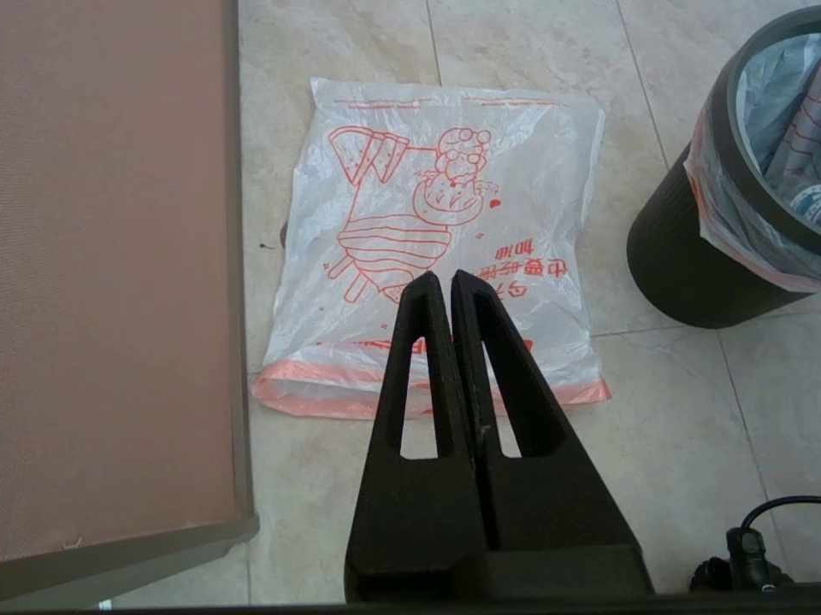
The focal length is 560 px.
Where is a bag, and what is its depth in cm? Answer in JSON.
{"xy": [444, 172], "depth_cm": 74.4}
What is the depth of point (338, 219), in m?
0.728
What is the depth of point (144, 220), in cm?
44.9
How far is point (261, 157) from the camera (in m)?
0.775
